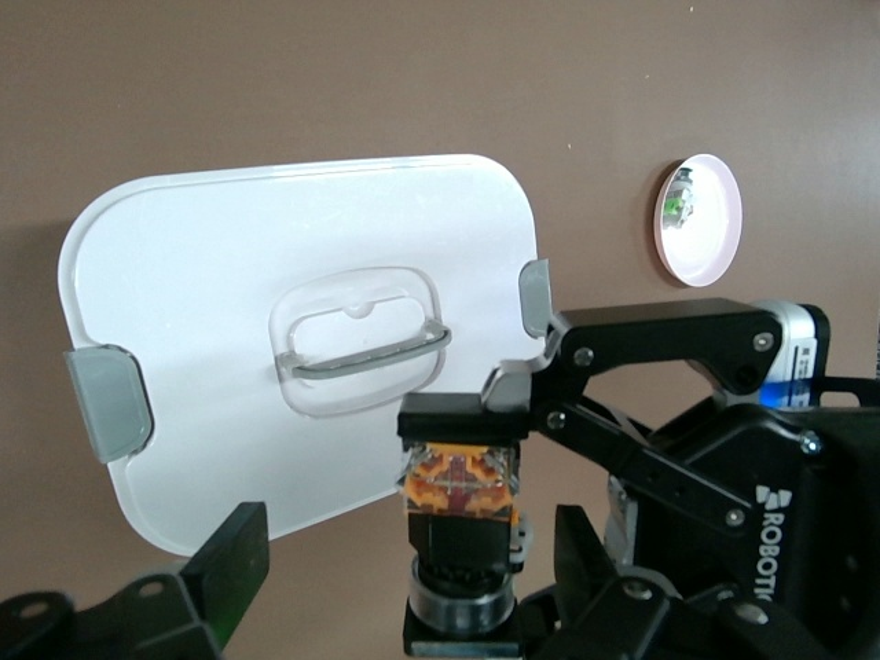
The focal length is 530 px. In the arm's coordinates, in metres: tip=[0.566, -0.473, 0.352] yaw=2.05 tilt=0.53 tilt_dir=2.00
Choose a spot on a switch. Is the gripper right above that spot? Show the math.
Switch: at (462, 530)
Going straight down, the gripper lands at: (409, 536)
Gap right in the image ≈ 0.013 m
Gap up in the image ≈ 0.002 m
Image right, in the arm's axes = (cos(yaw), sin(yaw)) = (cos(2.05), sin(2.05)) = (-0.461, 0.887)
Image up, in the arm's axes = (-sin(yaw), cos(yaw)) = (-0.887, -0.461)
Move = gap right · image right + gap up · image up = 0.013 · (-0.461, 0.887) + 0.002 · (-0.887, -0.461) = (-0.008, 0.011) m
Goal = tip + move = (0.566, -0.473) + (-0.008, 0.011) = (0.558, -0.462) m
Distance to move = √((-0.008)² + 0.011²) = 0.014 m
Lined up (within 0.02 m)? 0.014 < 0.02, so yes
